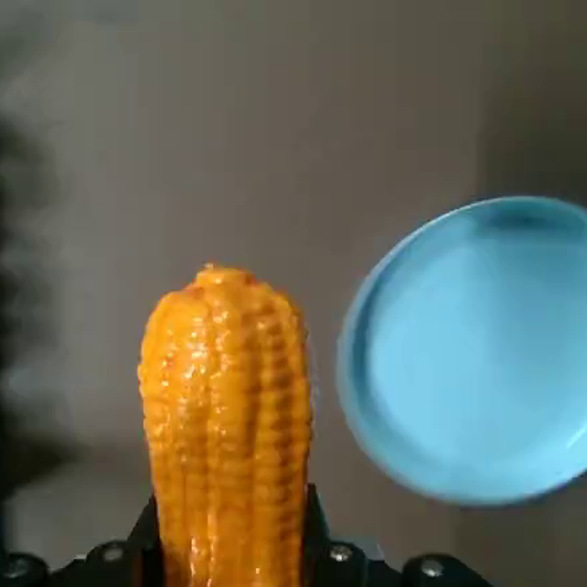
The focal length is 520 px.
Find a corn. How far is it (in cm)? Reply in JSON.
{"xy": [223, 369], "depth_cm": 10.4}
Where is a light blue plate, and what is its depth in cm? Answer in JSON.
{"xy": [503, 341], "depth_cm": 30.7}
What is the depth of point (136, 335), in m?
0.310
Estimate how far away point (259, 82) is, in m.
0.275
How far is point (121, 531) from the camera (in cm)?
34.3
